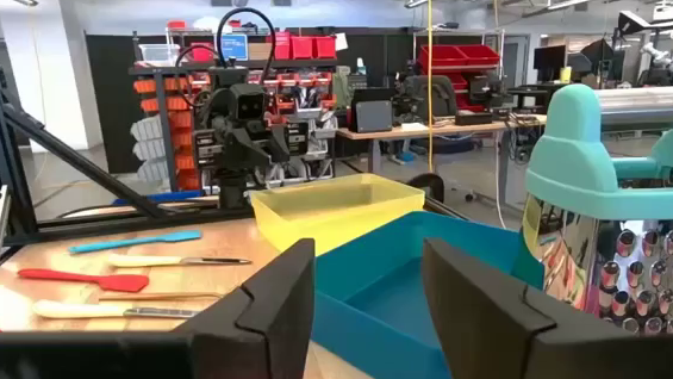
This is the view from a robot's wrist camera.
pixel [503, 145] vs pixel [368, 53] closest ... Pixel [503, 145]
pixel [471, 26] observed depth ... 5.09 m
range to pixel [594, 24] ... 5.16 m
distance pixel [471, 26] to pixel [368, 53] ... 1.61 m
